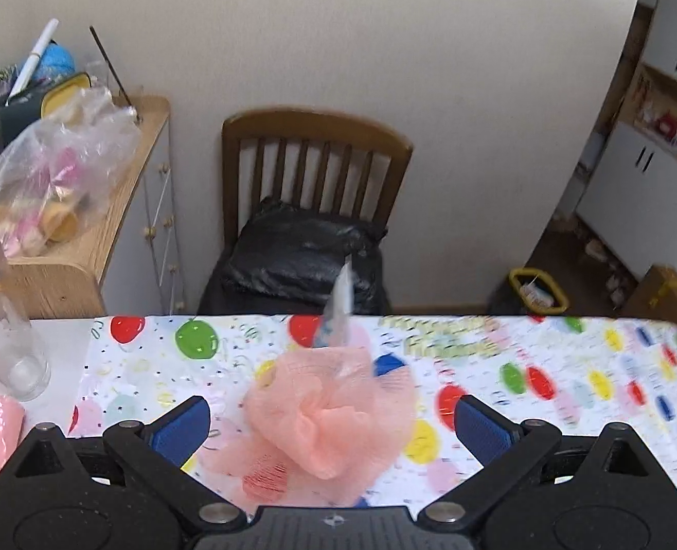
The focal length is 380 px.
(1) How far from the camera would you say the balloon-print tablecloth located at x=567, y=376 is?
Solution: 0.414 metres
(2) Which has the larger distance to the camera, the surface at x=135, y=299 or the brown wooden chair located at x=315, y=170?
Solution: The brown wooden chair located at x=315, y=170
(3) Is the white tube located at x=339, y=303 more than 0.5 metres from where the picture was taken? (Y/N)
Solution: N
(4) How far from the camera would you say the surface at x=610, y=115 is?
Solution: 2.101 metres
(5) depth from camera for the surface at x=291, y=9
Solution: 0.706 metres
